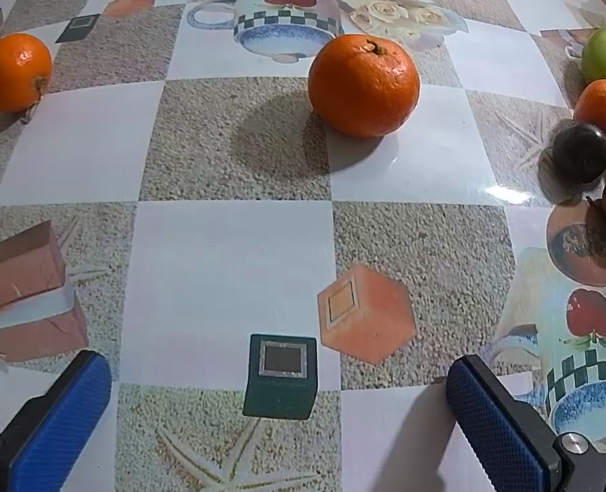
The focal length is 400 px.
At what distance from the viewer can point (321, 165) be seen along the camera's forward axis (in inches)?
5.60

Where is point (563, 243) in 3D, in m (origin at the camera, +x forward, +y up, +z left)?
(0.137, 0.000, -0.104)

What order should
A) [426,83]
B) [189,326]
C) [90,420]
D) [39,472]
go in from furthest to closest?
1. [426,83]
2. [189,326]
3. [90,420]
4. [39,472]

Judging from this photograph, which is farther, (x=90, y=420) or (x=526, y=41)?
(x=526, y=41)

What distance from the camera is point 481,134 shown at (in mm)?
155

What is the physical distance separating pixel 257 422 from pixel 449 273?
7.7 centimetres

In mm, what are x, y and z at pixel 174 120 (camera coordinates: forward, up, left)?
(147, 50, 50)

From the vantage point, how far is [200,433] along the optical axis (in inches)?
4.07

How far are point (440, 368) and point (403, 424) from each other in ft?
0.068

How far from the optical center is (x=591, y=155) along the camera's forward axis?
133mm

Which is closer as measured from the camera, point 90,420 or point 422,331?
point 90,420

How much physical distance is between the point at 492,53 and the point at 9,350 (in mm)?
255

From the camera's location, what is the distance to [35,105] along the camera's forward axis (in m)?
0.149

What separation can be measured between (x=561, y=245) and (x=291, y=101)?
0.406ft

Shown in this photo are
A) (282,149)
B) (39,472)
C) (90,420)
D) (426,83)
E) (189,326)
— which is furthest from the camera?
(426,83)

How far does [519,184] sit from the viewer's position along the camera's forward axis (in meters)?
0.146

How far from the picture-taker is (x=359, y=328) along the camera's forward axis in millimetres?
119

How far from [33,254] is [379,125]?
0.131 m

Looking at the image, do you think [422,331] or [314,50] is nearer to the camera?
[422,331]

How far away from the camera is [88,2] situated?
0.183m

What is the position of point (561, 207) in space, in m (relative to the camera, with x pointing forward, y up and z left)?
(0.144, 0.016, -0.109)

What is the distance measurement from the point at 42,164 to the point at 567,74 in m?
0.274

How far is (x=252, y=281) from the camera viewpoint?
0.124 metres
